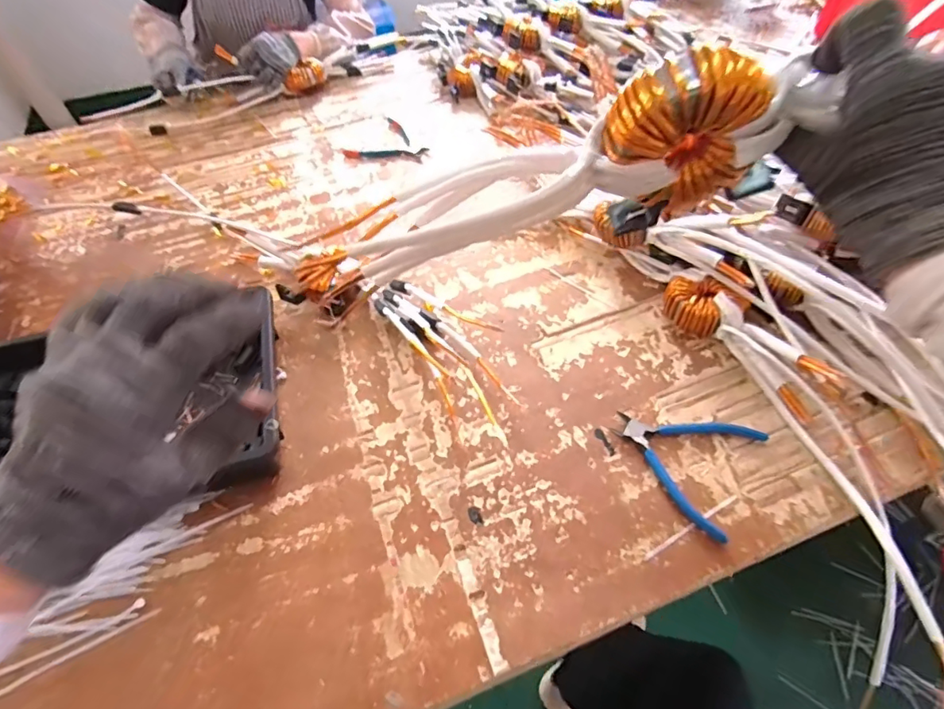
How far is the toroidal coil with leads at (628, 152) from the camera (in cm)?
33.3
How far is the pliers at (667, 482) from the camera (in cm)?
53.6
